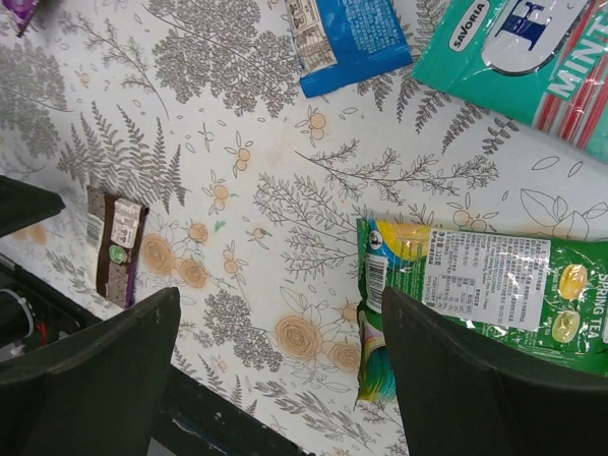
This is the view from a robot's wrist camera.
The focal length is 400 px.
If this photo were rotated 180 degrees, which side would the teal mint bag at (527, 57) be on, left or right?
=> left
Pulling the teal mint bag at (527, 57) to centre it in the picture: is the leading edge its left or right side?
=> left
